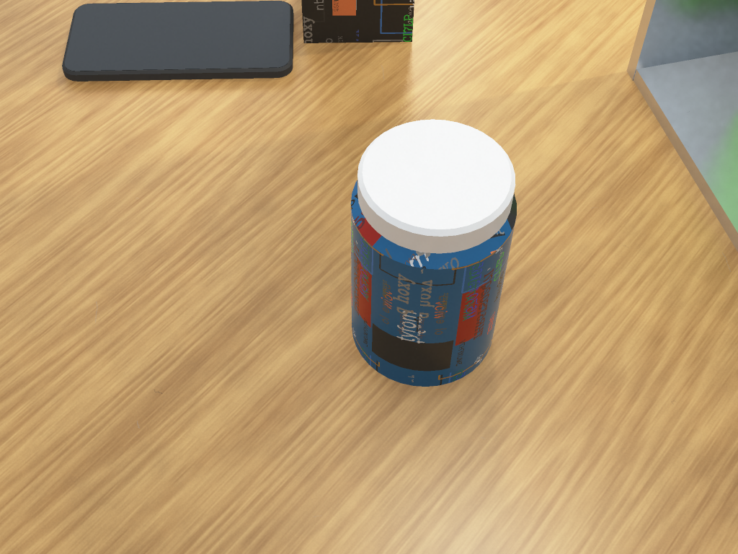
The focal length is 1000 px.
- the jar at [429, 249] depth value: 40.9 cm
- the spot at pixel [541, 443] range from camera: 47.9 cm
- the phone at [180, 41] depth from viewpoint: 63.8 cm
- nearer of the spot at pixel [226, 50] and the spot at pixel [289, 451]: the spot at pixel [289, 451]
